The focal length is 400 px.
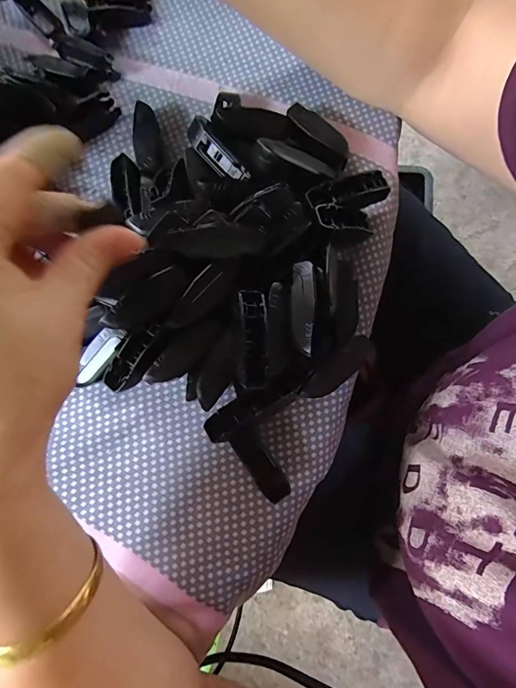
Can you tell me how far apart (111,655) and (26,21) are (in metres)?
0.440

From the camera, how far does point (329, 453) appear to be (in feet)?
0.852

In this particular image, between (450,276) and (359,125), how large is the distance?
317 mm

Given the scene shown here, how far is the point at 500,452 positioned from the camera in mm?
247

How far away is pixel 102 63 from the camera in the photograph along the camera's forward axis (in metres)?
0.292

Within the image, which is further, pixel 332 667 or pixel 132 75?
pixel 332 667

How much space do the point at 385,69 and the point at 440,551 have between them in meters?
0.295

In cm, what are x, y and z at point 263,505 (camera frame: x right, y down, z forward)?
(0.4, 10.0, 24.6)

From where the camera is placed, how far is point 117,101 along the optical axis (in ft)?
0.989

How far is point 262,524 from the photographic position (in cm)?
24.4

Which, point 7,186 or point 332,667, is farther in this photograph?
point 332,667

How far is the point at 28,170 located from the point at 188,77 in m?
0.214

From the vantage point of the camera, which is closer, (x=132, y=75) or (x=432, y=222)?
(x=132, y=75)

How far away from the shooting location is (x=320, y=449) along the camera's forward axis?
256mm

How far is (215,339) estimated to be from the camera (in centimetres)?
23.6

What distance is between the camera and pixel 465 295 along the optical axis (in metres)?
0.542

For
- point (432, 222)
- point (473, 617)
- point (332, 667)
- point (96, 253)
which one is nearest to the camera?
point (96, 253)

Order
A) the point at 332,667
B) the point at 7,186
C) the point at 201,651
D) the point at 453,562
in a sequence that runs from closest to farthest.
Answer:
the point at 7,186 < the point at 453,562 < the point at 201,651 < the point at 332,667

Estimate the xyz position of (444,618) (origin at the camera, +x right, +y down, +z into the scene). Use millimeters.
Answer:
(96, 142, 205)

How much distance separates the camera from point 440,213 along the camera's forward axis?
42.08 inches

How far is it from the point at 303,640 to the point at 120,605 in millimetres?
969

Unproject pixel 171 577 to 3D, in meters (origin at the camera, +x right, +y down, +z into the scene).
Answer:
(-0.052, 0.139, 0.236)

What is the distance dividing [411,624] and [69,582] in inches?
7.72
